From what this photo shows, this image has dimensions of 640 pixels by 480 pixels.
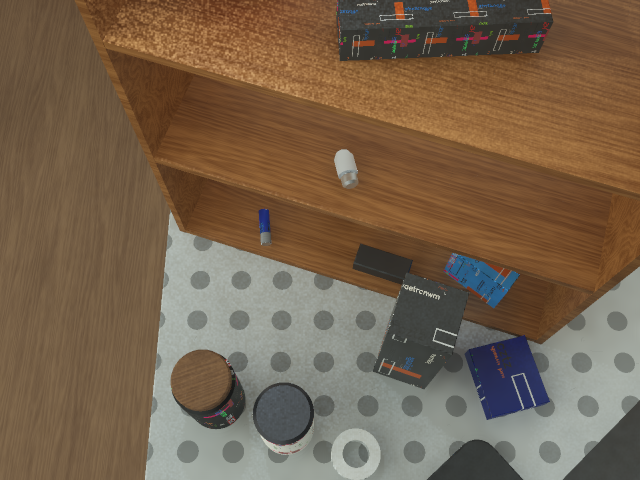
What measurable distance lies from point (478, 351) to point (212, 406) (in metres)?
0.34

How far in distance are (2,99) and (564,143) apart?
2028 mm

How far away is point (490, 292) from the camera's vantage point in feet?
2.83

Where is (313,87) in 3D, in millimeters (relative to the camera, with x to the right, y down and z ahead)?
(-5, -124, 553)

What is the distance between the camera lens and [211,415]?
29.10 inches

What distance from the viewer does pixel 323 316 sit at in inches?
35.35

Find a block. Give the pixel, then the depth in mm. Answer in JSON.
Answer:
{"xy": [381, 264], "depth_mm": 891}

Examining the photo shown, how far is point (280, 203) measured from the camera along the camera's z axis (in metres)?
0.95

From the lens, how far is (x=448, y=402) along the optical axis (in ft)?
2.81

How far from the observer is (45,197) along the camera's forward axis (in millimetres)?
2008

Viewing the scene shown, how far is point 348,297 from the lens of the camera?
908mm

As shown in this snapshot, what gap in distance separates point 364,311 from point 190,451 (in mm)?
280

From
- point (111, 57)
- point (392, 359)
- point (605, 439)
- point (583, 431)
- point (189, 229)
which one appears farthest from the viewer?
point (189, 229)

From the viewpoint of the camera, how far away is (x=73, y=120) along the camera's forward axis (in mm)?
2111

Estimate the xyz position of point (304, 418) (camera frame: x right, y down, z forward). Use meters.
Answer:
(-0.017, 0.191, 0.728)

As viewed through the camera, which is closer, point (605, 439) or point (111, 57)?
point (111, 57)

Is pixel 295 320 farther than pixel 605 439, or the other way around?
pixel 295 320

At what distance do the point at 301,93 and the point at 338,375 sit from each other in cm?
43.2
